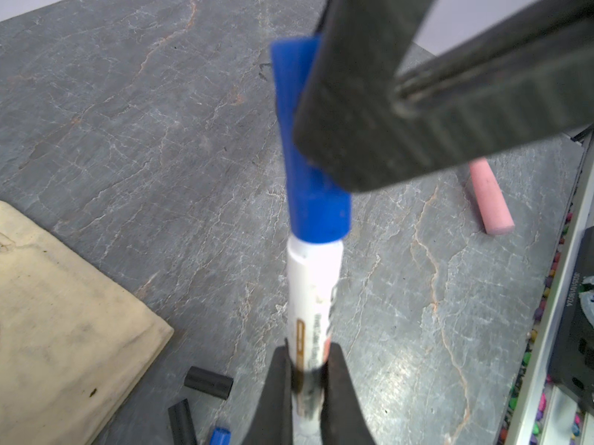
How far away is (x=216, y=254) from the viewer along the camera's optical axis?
0.24 meters

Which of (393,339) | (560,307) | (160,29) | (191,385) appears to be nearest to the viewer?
(191,385)

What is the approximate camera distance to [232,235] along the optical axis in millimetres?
248

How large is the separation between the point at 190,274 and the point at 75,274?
9.0 centimetres

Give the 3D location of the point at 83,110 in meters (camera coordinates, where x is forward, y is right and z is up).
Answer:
(0.290, -0.244, 0.120)

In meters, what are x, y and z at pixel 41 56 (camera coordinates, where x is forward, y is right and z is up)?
(0.316, -0.318, 0.194)

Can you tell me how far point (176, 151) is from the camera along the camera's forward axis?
0.28 meters

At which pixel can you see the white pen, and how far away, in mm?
(312, 285), 60 mm

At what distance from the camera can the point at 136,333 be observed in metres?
0.20

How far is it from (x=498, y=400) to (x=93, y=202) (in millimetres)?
406

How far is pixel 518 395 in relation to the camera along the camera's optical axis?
0.22m

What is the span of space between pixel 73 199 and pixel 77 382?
0.15m

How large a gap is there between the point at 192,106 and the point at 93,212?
15.5 centimetres

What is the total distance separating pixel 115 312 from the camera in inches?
8.17

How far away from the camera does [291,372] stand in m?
0.08

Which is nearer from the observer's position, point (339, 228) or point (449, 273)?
point (339, 228)

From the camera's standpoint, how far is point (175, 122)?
0.972ft

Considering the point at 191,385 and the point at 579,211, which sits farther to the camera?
the point at 579,211
